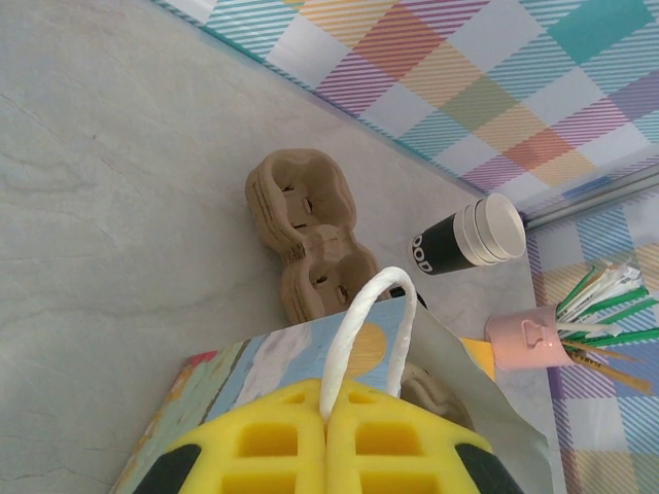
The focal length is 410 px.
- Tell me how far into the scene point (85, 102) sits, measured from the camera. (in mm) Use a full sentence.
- Looking through the camera, point (85, 102) is about 389 mm away.
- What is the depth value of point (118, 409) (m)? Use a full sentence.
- Relative to the camera, point (118, 409) sits at a depth of 0.327 m.
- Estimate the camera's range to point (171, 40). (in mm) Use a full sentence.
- Measured from the camera, point (171, 40) is 474 mm away.
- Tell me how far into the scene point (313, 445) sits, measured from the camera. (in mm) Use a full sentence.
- Point (313, 445) lies at roughly 63 mm from the camera.
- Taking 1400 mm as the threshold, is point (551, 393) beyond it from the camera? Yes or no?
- No
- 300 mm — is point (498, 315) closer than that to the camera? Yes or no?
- No
